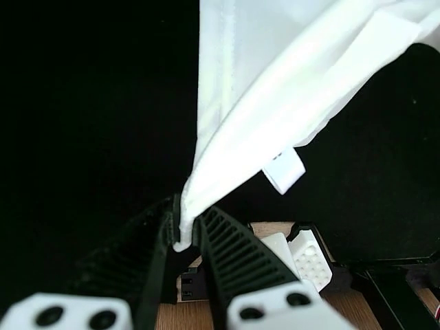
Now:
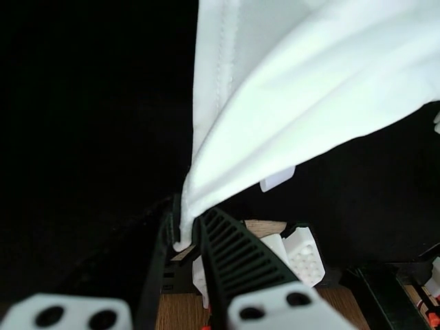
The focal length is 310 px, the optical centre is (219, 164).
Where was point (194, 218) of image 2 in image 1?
moved
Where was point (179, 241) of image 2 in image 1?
on the gripper
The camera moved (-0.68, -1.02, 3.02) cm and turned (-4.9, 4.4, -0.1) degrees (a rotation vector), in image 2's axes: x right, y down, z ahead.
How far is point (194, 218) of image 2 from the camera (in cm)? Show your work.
Same point in image 1: it moved, so can't triangulate
Depth by eye ~ 13.4 cm
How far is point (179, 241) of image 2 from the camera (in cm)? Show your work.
Same point in image 1: it moves with the camera, so can't triangulate
Depth by eye ~ 13.5 cm
